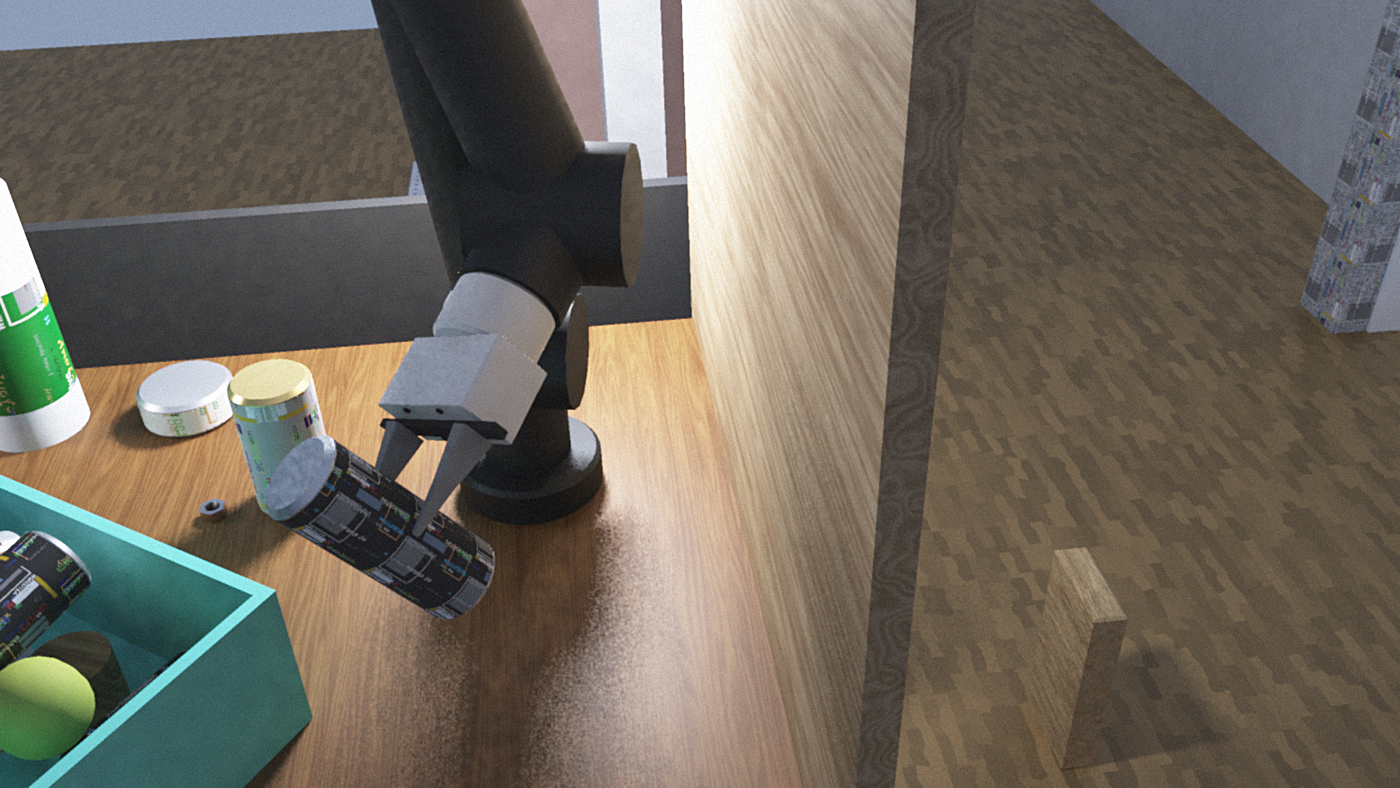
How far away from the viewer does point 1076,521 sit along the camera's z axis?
2.435 m

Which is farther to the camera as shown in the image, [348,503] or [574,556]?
[574,556]

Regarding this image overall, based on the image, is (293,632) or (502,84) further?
(293,632)

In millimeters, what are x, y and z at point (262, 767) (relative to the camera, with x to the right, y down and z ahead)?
(-291, 249, 820)

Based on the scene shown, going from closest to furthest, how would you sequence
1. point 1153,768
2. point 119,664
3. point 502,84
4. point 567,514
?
point 502,84 → point 119,664 → point 567,514 → point 1153,768

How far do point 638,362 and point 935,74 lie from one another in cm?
82.7

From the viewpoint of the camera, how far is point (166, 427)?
3.676 feet

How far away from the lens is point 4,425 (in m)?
1.102

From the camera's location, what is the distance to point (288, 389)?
0.974m

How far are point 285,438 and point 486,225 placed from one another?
33.1 cm

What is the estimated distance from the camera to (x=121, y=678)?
0.857 m

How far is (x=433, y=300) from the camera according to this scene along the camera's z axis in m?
1.351

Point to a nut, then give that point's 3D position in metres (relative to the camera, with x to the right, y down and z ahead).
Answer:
(213, 511), at (-0.406, 0.098, 1.027)

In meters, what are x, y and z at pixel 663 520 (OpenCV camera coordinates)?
(-0.030, 0.105, 1.020)

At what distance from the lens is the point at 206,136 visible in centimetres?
417.1

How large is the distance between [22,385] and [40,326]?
0.180 feet

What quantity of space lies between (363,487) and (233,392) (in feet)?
1.174

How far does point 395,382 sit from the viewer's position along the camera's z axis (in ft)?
2.479
